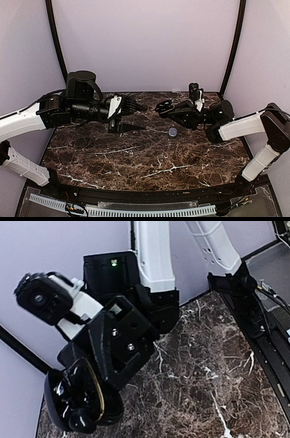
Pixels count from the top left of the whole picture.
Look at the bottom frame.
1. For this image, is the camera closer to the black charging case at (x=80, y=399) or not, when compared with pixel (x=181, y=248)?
Yes.
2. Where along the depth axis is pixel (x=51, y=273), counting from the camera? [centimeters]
21.8 centimeters.
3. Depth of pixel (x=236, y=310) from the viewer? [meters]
0.552 meters.
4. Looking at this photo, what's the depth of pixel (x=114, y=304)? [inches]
9.2 inches.
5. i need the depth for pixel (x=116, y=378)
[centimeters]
16.9 centimeters.
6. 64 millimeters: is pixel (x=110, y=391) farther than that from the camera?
Yes.
